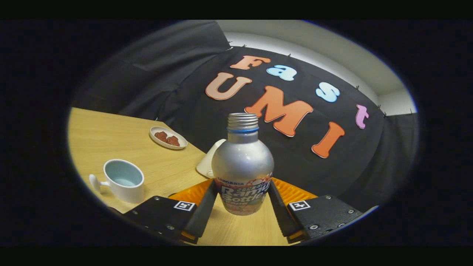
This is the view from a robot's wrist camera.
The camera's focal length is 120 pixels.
**Question:** If the bottle stays put, which way does the small dish located at (155, 129) go to reach it, right or left?
**Answer:** Right.

**Question:** When the small dish located at (155, 129) is moved over to the bottle, does it end up farther from the camera or closer to it?
**Answer:** Closer.

**Question:** Quick check: is the bottle more than 20 cm wide?
**Answer:** No.

